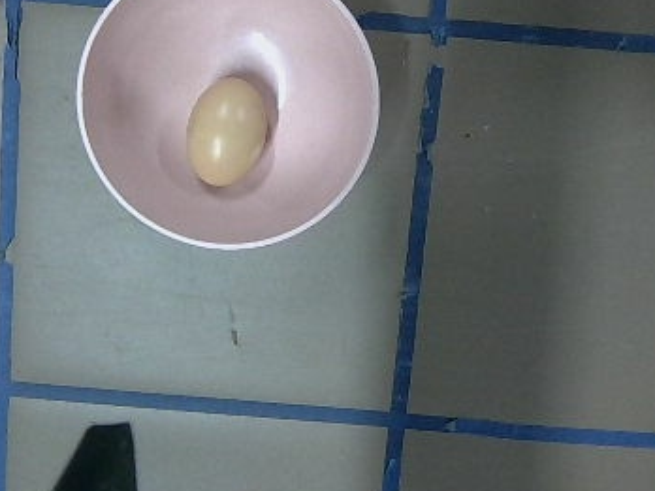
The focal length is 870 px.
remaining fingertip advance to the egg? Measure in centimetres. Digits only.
30.8
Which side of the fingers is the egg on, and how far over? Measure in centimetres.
left 6.5
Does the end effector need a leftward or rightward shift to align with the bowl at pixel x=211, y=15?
left
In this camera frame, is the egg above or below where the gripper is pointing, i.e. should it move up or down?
up
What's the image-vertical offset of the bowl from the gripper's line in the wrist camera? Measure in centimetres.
up 8.6
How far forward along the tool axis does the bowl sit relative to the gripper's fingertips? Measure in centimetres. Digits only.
33.2
